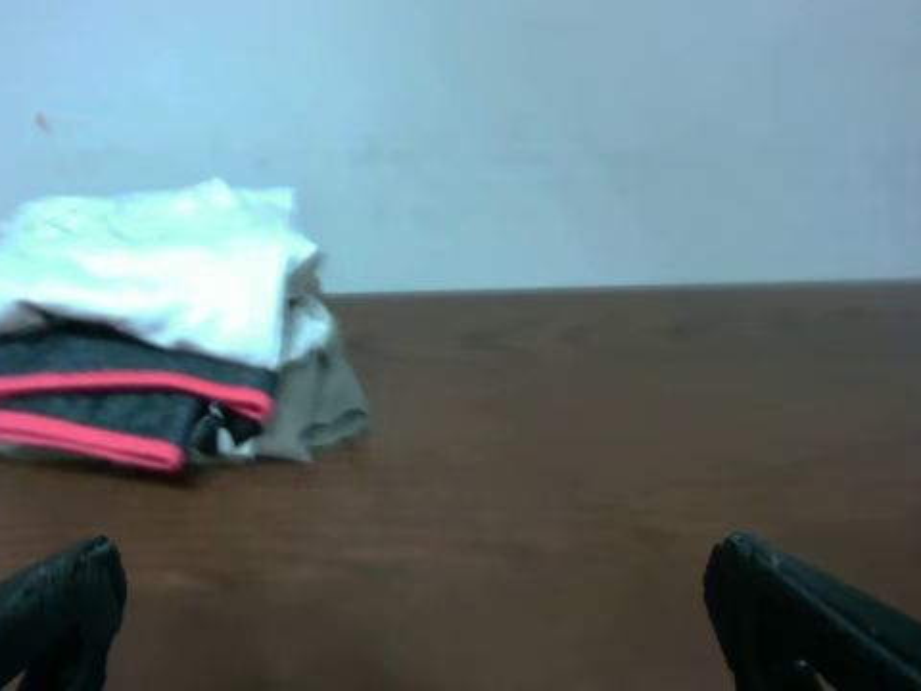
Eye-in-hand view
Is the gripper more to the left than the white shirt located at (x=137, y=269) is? no
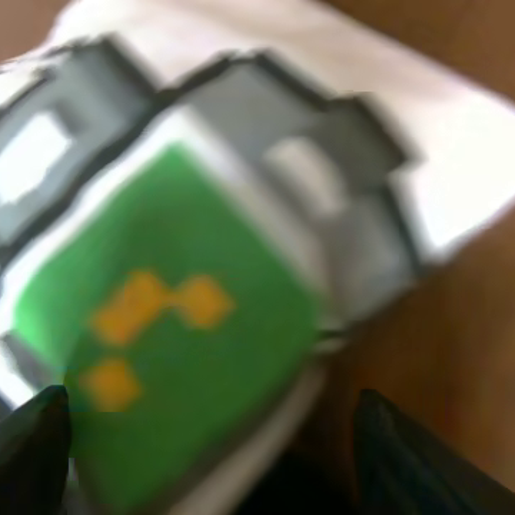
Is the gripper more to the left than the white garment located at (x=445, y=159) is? yes
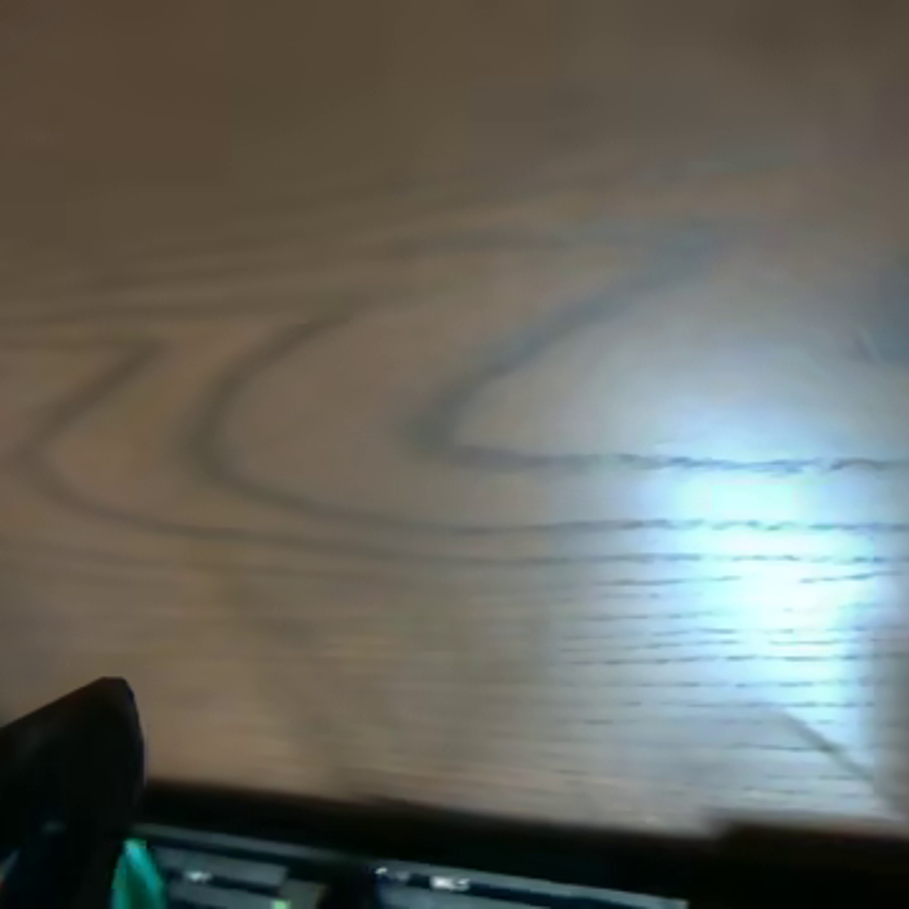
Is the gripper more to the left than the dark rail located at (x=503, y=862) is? no
